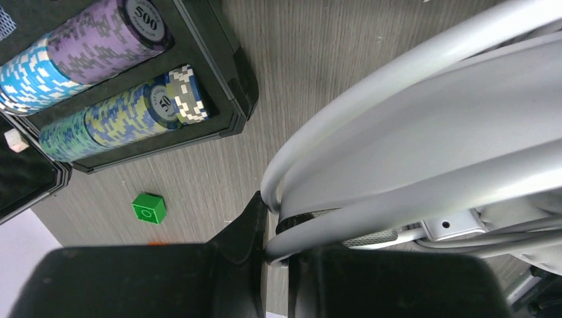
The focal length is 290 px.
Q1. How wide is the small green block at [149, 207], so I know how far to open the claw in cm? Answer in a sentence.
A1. To fit around the small green block at [149, 207], the fingers should spread 4.1 cm.

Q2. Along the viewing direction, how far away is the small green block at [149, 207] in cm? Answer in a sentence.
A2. The distance from the camera to the small green block at [149, 207] is 35.2 cm.

